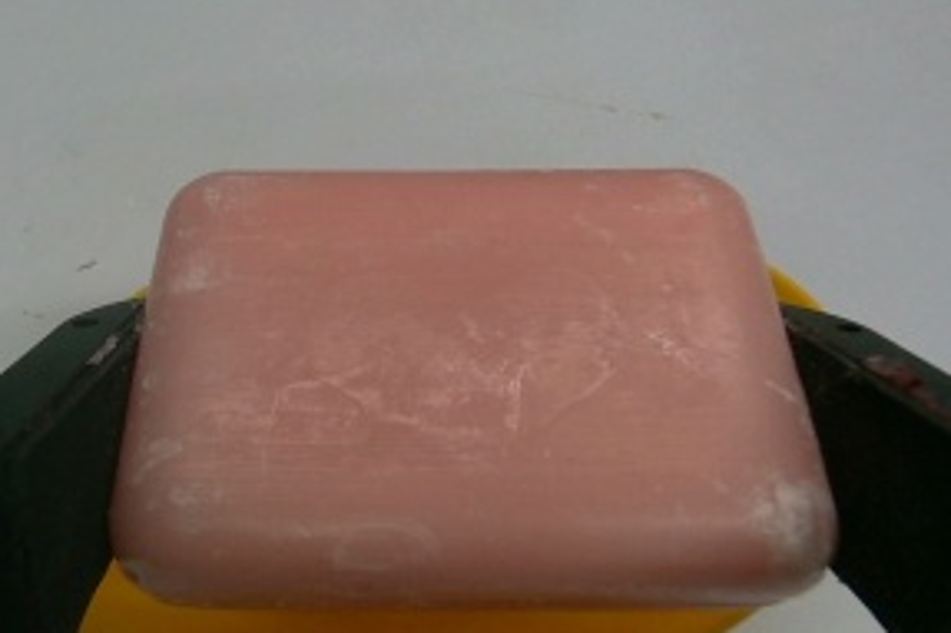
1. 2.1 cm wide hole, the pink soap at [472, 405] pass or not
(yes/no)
no
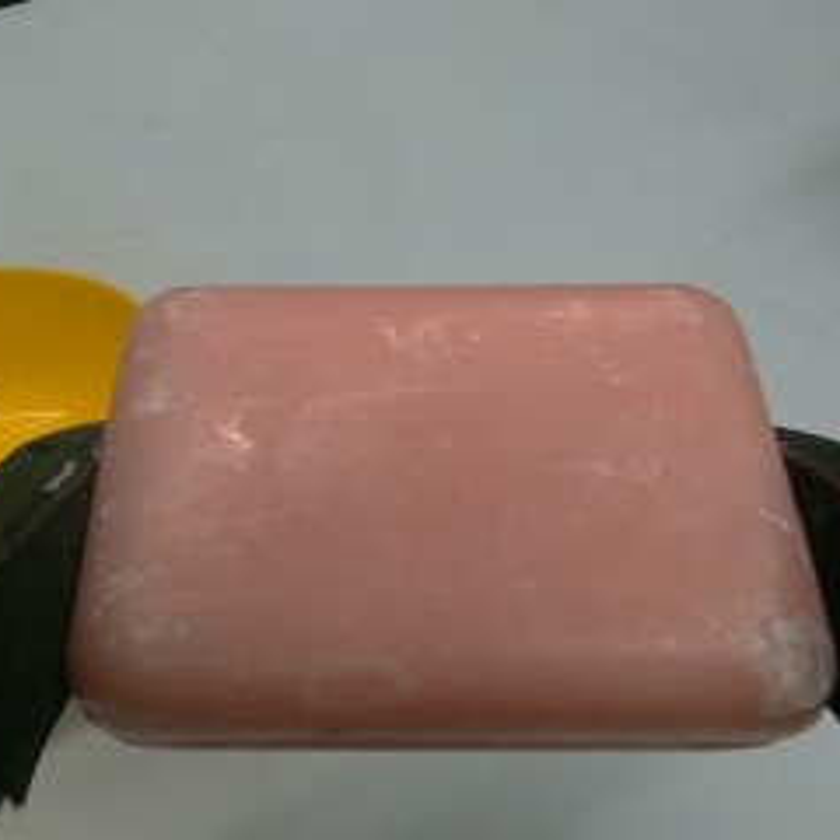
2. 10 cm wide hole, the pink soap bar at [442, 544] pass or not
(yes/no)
yes
